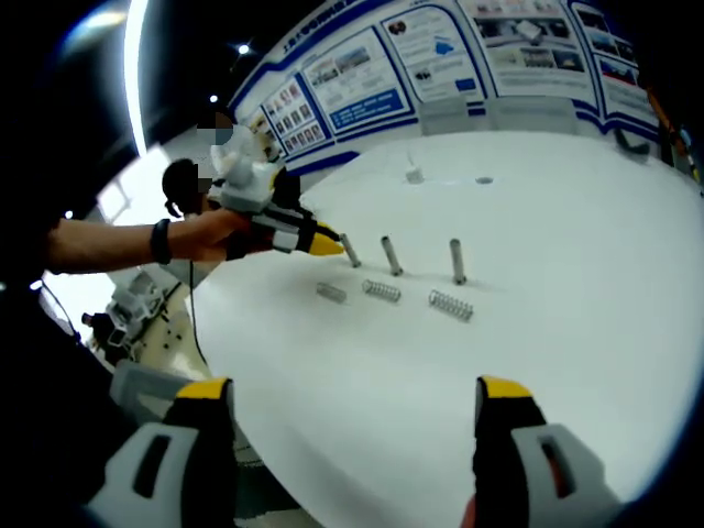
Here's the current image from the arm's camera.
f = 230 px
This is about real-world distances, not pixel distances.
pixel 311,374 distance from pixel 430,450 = 15.2 cm
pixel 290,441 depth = 18.0 cm
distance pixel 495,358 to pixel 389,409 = 10.6 cm
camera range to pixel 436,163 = 58.7 cm
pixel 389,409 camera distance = 17.8 cm
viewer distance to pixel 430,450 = 13.6 cm
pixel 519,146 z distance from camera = 50.1 cm
